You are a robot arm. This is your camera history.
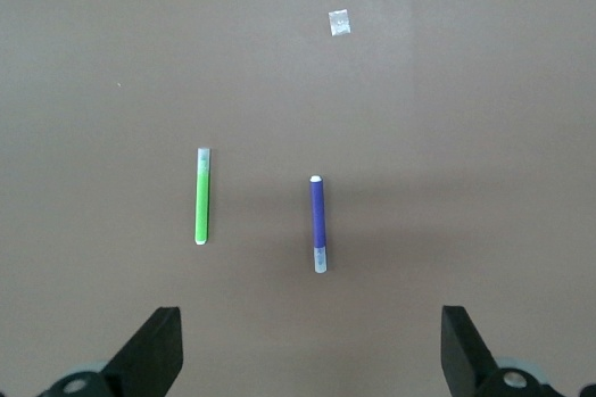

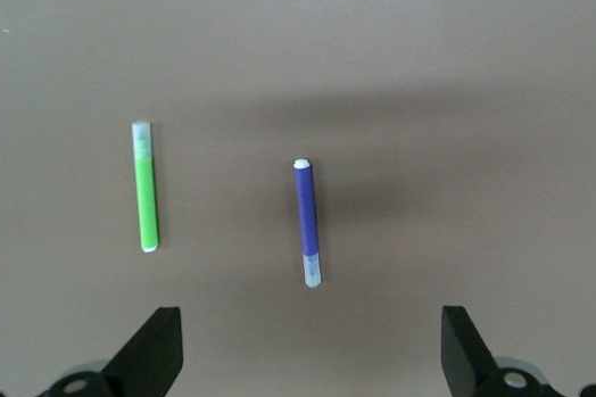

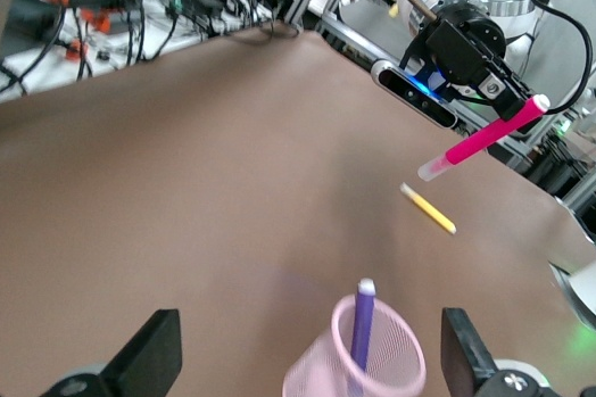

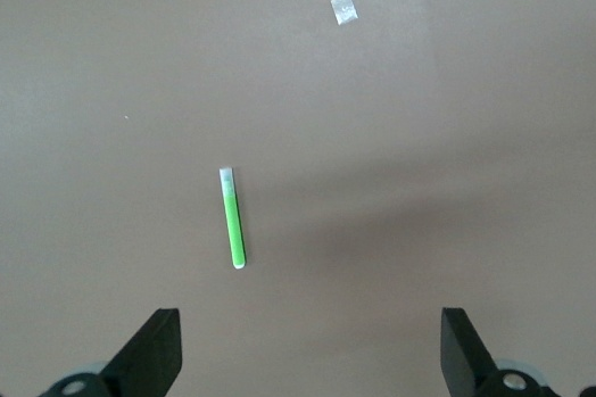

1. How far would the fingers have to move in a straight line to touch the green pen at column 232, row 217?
41.3 cm
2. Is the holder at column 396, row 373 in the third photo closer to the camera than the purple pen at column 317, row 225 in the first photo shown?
Yes
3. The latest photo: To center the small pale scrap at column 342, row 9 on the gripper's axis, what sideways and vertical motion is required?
Right by 1.3 cm, then up by 19.5 cm
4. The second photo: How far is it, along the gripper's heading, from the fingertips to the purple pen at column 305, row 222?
25.8 cm
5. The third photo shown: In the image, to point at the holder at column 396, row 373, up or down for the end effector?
Down
